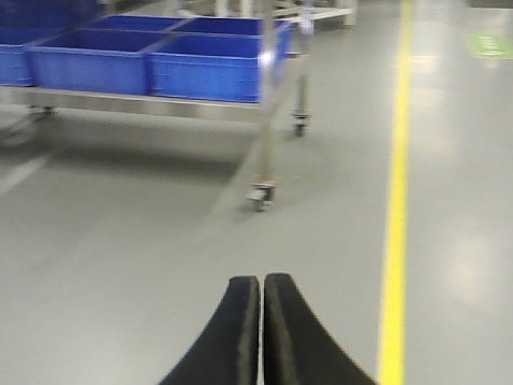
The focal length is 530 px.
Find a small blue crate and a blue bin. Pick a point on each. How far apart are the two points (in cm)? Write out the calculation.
Small blue crate: at (123, 23), depth: about 249.5 cm
Blue bin: at (61, 3), depth: about 229.2 cm
Offset in the image plane: about 21.4 cm
Depth offset = 249.5 - 229.2 = 20.3 cm
Straight-line distance = sqrt(offset in the image plane^2 + depth offset^2) = sqrt(21.4^2 + 20.3^2) = 29.5 cm
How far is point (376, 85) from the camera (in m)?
3.254
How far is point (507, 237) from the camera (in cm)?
179.5
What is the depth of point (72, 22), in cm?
235.8
